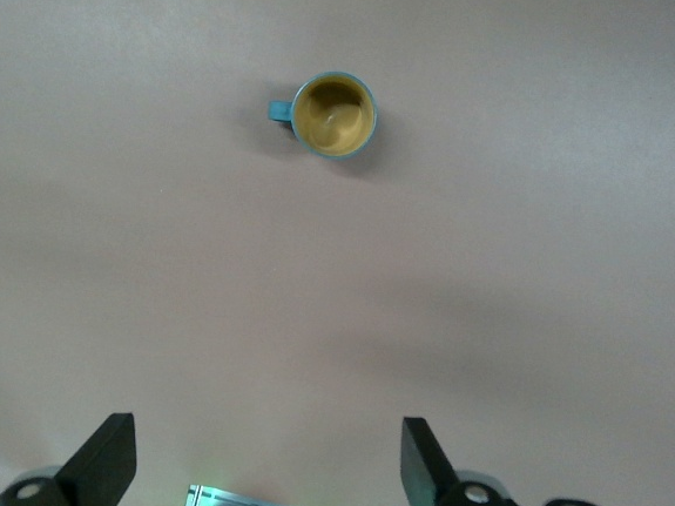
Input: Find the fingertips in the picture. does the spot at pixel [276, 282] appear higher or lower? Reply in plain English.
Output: In the picture, the spot at pixel [276, 282] appears higher than the fingertips.
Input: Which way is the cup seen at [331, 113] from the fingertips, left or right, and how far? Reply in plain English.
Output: The left/right displacement of the cup seen at [331, 113] relative to the tool tip is 1.9 in to the right.
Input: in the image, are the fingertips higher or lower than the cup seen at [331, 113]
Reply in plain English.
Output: The fingertips are lower in the image.
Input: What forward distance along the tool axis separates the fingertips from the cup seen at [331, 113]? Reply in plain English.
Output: Ignoring sideways offset, the cup seen at [331, 113] is ahead of the fingertips along the gripper's axis by 15.4 in.
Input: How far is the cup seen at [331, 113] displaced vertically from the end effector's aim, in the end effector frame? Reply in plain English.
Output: The vertical component of the cup seen at [331, 113]'s offset from the gripper axis, in the wrist image, is 7.4 in up.
